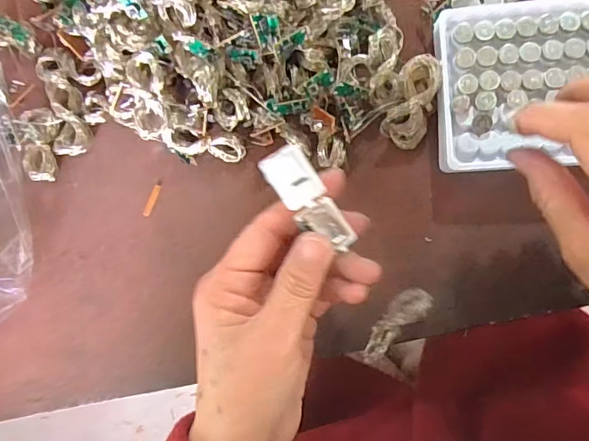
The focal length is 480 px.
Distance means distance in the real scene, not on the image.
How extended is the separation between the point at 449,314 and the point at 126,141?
243 millimetres

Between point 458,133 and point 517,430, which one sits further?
point 517,430

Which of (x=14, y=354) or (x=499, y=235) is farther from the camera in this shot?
(x=14, y=354)

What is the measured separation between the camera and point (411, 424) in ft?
1.094

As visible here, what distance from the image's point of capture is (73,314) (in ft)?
1.109

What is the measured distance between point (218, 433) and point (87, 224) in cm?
19.1

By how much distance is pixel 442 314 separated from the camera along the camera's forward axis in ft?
0.950

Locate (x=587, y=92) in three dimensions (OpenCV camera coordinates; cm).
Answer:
(12.4, -5.4, 19.5)

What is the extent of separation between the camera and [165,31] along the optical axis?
0.979 feet

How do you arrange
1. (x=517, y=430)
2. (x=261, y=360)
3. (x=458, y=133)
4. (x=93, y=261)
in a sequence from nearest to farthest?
1. (x=261, y=360)
2. (x=458, y=133)
3. (x=517, y=430)
4. (x=93, y=261)

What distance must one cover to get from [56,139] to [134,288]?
0.117 meters

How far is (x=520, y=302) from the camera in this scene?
0.280 meters

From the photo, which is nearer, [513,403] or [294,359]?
[294,359]

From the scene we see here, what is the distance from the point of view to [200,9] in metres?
0.299

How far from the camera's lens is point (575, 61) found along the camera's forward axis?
0.259 metres

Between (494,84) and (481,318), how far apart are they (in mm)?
138

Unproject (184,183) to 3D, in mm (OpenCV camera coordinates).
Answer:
(-73, -25, 328)

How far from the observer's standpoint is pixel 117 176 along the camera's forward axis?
345 mm

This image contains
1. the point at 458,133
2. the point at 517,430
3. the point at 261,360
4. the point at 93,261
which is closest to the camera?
the point at 261,360

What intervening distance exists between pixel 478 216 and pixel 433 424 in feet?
0.500

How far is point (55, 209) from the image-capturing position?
348 millimetres

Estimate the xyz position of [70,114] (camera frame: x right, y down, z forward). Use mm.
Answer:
(-153, -73, 344)

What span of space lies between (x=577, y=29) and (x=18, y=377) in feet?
1.360
